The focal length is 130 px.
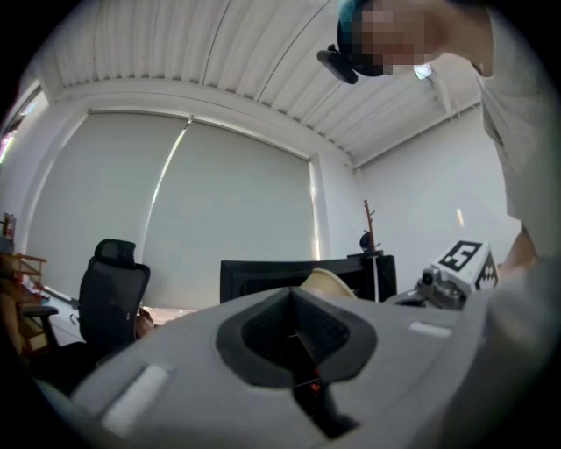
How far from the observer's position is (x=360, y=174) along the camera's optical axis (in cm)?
225.5

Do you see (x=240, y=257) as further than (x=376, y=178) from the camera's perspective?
No

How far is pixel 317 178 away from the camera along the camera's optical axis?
1.79m

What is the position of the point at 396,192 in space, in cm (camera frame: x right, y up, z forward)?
(179.8, 49.3, 170.0)

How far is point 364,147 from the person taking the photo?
6.604 ft

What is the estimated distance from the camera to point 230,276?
211mm

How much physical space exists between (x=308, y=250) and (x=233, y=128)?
176.5 cm

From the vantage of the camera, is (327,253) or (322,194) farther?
(322,194)

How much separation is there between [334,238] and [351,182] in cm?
129.2

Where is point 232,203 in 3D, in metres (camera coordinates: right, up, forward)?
(-0.491, 0.198, 1.225)

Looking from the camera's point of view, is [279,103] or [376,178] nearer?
[279,103]

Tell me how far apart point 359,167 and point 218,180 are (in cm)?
249.5

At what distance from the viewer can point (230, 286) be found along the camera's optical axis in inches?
8.12

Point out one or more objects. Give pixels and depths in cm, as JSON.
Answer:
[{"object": "fridge", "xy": [280, 277], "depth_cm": 23.9}]

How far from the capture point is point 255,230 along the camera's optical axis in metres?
1.28

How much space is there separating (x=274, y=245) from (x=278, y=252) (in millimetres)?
82

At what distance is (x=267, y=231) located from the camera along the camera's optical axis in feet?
4.41

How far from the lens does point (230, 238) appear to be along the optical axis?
3.739 feet
